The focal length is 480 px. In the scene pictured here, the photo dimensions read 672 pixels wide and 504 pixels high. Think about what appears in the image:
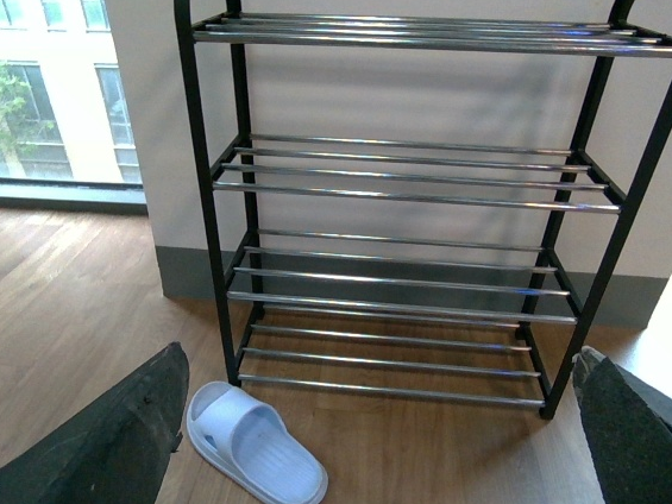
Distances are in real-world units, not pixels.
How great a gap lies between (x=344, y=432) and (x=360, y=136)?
0.422 metres

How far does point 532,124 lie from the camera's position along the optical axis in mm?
634

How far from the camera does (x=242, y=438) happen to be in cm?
62.3

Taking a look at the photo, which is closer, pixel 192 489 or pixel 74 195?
pixel 192 489

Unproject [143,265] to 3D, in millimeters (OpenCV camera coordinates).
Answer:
(-420, 30, 1031)

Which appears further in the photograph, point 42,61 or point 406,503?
point 42,61

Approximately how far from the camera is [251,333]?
82.4 cm

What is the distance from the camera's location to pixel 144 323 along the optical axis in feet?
2.784

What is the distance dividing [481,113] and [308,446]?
0.511 meters

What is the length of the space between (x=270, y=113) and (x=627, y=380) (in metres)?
0.638

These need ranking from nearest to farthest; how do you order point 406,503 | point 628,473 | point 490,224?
point 628,473 → point 406,503 → point 490,224

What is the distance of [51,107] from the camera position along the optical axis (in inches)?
51.75

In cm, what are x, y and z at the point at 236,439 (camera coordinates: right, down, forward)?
(-13.1, 24.6, 61.7)

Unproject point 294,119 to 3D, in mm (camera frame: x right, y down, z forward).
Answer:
(-58, -186, 669)

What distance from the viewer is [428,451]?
650 millimetres

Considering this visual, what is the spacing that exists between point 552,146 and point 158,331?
69.5cm

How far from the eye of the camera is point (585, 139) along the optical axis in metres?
0.619

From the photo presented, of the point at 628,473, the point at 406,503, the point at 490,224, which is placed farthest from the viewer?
the point at 490,224

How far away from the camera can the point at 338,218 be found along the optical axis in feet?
2.580

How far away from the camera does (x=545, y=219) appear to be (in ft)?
2.439

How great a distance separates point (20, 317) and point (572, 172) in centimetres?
94.7

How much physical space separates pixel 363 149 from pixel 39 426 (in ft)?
1.994

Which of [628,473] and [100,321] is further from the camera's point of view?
[100,321]
